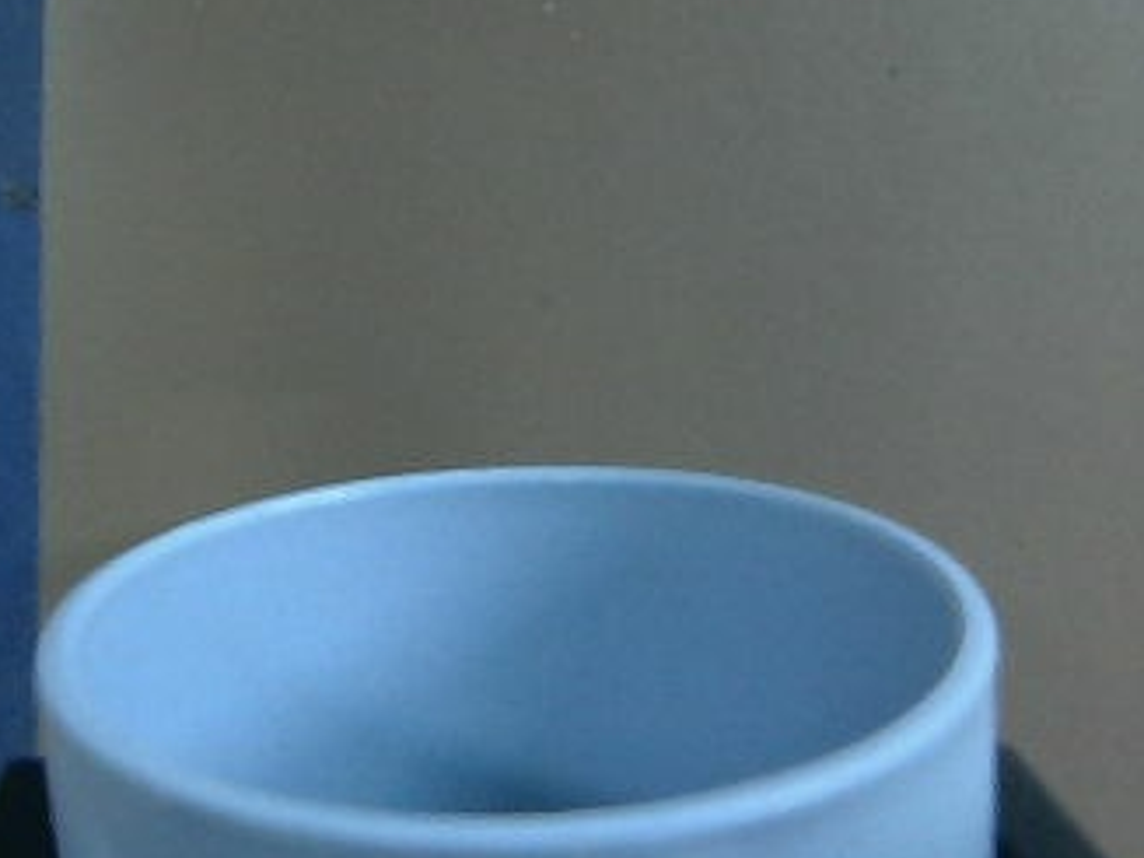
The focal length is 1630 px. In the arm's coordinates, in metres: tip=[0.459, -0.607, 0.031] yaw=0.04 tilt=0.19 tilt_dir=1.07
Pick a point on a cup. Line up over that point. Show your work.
Cup: at (463, 765)
Where the gripper would land: (502, 815)
Error right in the image: about -0.002 m
Error up in the image: about 0.001 m
Image right, in the arm's axes = (cos(yaw), sin(yaw)) = (cos(0.04), sin(0.04)) = (0.999, 0.040)
Image up, in the arm's axes = (-sin(yaw), cos(yaw)) = (-0.040, 0.999)
Move = error right * image right + error up * image up = -0.002 * (0.999, 0.040) + 0.001 * (-0.040, 0.999) = (-0.002, 0.001) m
Goal = tip + move = (0.459, -0.607) + (-0.002, 0.001) = (0.457, -0.606) m
Length of the move = sqrt((-0.002)^2 + 0.001^2) = 0.002 m
Already lined up (within 0.02 m)? 0.002 < 0.02, so yes
